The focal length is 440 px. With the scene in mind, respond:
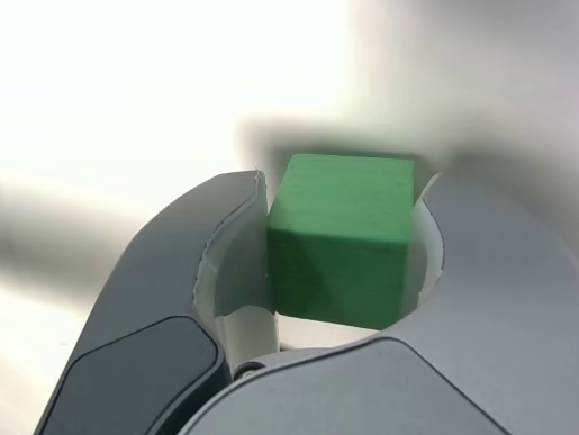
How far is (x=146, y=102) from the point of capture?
160 millimetres

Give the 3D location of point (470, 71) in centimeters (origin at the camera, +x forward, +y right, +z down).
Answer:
(12.8, 5.2, -4.2)

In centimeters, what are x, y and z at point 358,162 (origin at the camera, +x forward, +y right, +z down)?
(13.7, 2.1, -1.7)

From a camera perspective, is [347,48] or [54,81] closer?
[347,48]

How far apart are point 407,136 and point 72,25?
120 mm

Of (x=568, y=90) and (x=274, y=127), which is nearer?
(x=568, y=90)

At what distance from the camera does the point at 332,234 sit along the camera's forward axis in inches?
4.41

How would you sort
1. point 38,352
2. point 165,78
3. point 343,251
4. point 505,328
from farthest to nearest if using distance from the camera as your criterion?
1. point 38,352
2. point 165,78
3. point 343,251
4. point 505,328

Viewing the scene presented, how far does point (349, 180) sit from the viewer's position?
0.130m

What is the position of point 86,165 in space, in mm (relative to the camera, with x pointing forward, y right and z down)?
(190, -90, -23)

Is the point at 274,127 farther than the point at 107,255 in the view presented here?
No

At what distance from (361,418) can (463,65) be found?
10.8 centimetres

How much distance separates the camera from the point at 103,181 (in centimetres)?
19.3

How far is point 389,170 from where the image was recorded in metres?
0.133

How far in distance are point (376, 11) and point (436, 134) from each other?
0.043 meters

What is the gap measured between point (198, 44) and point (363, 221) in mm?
80

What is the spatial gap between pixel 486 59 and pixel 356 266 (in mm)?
69

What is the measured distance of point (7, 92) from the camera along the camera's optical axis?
0.566 feet

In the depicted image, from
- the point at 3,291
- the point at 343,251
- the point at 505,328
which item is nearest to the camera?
the point at 505,328

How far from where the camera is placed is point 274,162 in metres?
0.165

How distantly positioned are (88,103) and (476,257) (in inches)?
5.96

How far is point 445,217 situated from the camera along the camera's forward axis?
0.089 meters

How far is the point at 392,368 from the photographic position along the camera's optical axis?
0.059 meters
